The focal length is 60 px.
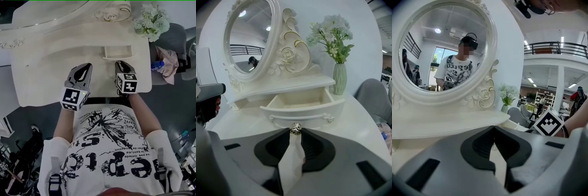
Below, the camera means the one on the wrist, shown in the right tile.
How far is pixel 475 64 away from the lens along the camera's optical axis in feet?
0.897

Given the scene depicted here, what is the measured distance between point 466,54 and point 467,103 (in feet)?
0.816

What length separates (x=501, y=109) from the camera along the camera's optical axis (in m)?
0.436

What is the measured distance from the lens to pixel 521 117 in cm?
75.3

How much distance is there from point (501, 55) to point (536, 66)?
3028mm

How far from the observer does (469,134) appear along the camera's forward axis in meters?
0.073

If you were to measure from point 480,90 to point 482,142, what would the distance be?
260mm

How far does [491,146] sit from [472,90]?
0.236 meters

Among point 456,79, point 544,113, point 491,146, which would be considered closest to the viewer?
point 491,146

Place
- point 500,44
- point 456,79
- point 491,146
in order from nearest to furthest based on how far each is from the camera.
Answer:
point 491,146
point 456,79
point 500,44

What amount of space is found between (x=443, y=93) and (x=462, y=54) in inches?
7.85

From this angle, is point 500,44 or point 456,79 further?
point 500,44

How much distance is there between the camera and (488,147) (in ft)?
0.278

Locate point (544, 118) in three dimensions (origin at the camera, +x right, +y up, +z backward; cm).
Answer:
(14.8, -5.6, -11.3)

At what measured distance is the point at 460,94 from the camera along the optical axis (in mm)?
236

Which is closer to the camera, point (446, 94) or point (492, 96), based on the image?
point (446, 94)

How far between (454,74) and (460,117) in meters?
0.189

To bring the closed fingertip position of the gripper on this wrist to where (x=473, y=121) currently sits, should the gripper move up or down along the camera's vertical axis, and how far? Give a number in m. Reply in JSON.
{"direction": "down", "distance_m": 0.044}

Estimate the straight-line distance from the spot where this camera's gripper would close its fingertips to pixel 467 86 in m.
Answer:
0.208

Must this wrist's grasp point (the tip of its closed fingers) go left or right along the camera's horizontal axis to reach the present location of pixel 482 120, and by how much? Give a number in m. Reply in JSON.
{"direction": "left", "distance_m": 0.048}

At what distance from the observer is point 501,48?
1.158 feet

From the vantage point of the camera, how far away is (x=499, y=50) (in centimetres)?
34.7

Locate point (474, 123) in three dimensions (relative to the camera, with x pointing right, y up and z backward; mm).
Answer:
(-62, -99, -210)

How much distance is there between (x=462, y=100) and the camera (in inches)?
10.14

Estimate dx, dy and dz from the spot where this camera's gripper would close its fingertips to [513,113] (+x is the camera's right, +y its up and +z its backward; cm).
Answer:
(28.7, -15.5, -59.1)

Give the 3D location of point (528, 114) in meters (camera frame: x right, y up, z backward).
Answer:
(0.854, -0.380, -1.123)

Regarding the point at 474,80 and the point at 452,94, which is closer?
the point at 452,94
